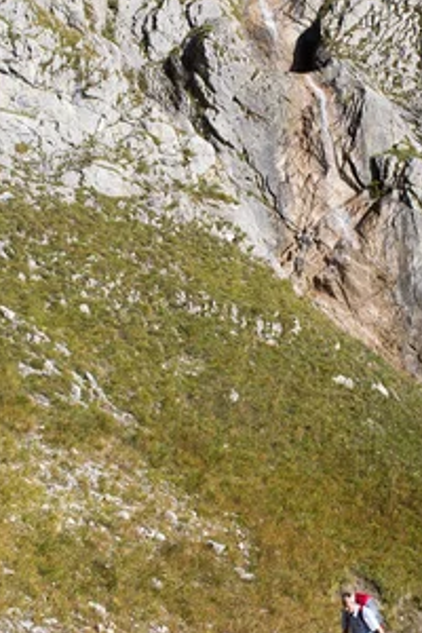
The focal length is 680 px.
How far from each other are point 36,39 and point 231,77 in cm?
1124

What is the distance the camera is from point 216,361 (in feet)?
86.6

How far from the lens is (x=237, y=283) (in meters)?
31.4

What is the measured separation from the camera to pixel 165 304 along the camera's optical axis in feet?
91.5

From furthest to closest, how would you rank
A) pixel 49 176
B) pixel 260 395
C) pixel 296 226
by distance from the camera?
1. pixel 296 226
2. pixel 49 176
3. pixel 260 395

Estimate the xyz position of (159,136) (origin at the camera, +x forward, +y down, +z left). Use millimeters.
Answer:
(37132, -9965, 2825)

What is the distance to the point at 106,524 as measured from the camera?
638 inches

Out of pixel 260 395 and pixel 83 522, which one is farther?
pixel 260 395

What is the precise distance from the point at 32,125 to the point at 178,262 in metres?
10.1

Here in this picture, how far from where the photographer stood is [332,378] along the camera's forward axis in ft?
92.7

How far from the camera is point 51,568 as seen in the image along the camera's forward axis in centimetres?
1353

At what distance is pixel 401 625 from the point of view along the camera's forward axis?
1777 cm

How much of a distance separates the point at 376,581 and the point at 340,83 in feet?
105

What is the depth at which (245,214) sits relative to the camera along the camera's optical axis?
36.8m

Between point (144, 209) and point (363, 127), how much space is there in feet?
53.5

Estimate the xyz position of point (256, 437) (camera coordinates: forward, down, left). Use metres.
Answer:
(23.38, 4.00, -1.56)

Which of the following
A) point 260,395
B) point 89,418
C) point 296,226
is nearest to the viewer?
point 89,418

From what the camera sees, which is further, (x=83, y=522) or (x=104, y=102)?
(x=104, y=102)

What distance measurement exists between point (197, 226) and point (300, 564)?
64.3 feet

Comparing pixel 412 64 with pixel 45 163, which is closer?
pixel 45 163

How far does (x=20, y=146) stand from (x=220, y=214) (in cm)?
1034

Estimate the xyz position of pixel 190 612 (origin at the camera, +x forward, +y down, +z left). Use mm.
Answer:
(14194, 5775, 353)

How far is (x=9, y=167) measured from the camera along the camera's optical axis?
3030 cm
